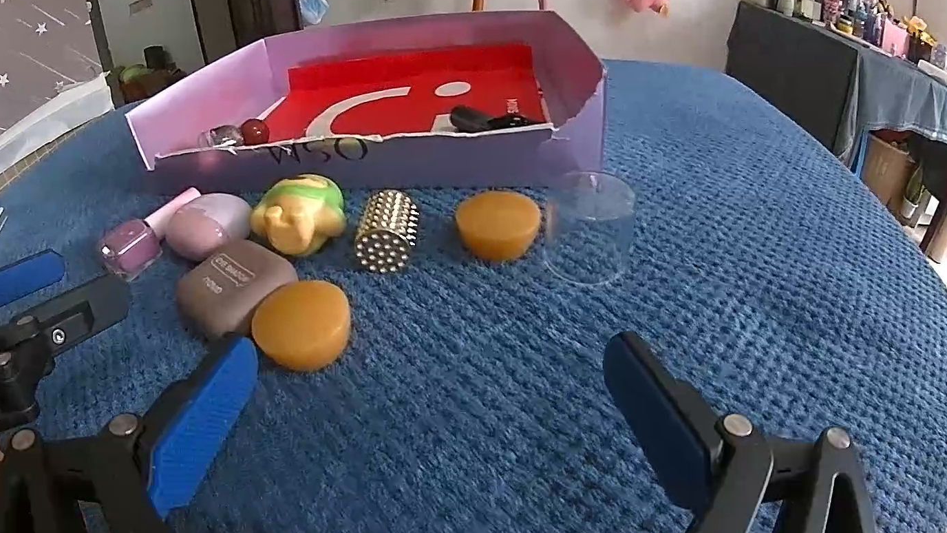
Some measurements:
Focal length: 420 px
**How wide is the gold studded cylinder, for grasping purposes in cm?**
That'd be about 2.5 cm.

**What is the real-world size of the gold studded cylinder at its longest in cm?**
Probably 3.8 cm.

